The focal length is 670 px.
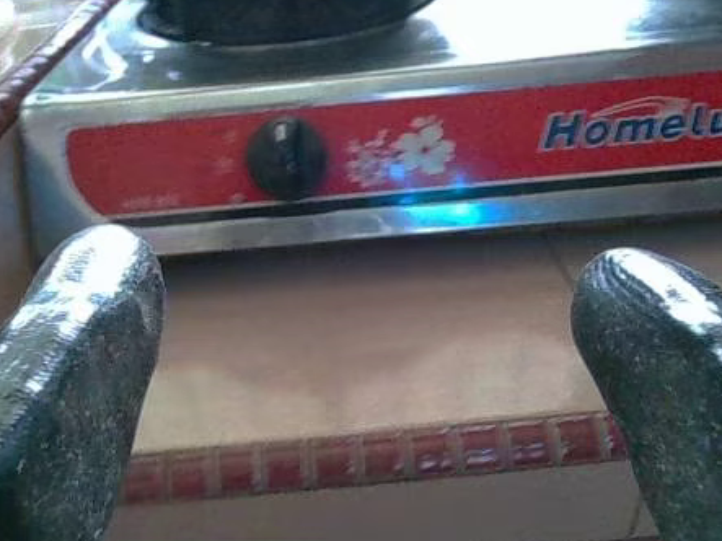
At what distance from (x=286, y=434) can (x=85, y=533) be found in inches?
8.02

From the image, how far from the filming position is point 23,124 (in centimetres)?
32.0

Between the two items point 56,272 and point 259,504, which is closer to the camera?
point 56,272

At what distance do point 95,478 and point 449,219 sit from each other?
26.7 centimetres

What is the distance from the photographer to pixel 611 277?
0.096m

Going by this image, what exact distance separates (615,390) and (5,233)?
0.973 ft

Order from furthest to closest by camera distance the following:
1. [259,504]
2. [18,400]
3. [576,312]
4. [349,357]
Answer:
[349,357] → [259,504] → [576,312] → [18,400]

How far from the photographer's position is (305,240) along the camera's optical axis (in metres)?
0.328

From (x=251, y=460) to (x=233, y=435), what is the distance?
1.4 centimetres

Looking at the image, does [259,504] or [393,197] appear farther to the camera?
[393,197]

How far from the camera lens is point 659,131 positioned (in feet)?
1.064

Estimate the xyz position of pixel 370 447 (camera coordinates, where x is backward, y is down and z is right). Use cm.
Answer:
(-26.7, 7.0, 0.4)

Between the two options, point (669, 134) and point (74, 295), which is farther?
point (669, 134)

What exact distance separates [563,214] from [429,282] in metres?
0.074

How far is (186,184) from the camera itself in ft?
1.057

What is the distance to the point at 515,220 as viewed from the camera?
32.7 centimetres

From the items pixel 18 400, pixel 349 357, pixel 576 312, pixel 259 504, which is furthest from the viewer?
pixel 349 357

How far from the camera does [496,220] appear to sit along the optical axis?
327 millimetres

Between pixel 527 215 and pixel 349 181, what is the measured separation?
0.089m

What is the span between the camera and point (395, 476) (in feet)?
0.867

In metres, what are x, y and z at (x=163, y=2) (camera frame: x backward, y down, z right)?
(-0.395, -0.166, -0.122)

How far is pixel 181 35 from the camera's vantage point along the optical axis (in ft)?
1.250

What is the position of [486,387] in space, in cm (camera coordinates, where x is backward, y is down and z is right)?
(-28.7, 5.0, 5.3)
